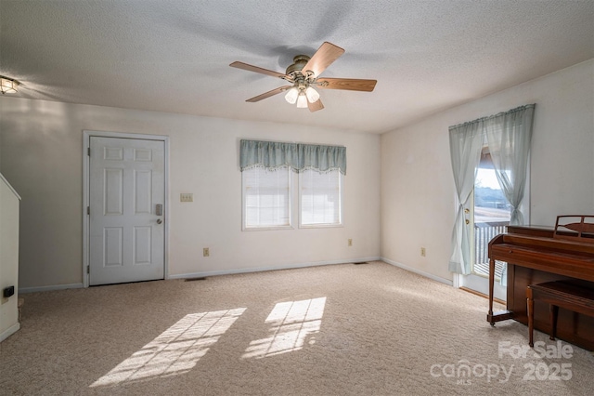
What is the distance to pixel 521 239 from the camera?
2447mm

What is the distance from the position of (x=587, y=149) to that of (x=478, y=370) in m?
2.19

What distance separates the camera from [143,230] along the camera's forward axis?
13.1ft

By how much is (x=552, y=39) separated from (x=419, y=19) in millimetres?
1168

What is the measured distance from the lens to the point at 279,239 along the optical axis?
15.4 ft

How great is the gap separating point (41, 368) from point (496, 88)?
16.1 feet

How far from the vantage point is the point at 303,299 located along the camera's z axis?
10.8 ft

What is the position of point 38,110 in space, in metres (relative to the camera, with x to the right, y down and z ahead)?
(-3.34, -1.13, 3.58)

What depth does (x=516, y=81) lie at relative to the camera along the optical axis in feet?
9.70

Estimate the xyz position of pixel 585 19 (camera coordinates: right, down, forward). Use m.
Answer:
(2.01, -1.24, 1.94)

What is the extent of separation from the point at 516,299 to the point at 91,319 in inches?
165

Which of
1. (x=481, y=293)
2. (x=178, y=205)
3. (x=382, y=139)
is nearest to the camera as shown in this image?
(x=481, y=293)

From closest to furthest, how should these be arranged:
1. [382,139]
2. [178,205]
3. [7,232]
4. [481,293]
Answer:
[7,232] → [481,293] → [178,205] → [382,139]

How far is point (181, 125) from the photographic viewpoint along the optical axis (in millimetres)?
4191

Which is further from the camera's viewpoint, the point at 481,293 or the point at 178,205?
the point at 178,205

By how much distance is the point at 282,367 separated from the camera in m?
1.99

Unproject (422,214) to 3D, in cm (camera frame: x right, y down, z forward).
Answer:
(200, 26, 441)

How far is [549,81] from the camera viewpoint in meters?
2.78

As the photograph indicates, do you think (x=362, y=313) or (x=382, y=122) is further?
(x=382, y=122)

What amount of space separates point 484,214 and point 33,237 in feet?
18.9

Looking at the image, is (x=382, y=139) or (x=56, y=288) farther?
(x=382, y=139)

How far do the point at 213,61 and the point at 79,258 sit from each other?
10.6 feet

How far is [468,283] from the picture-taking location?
369 centimetres
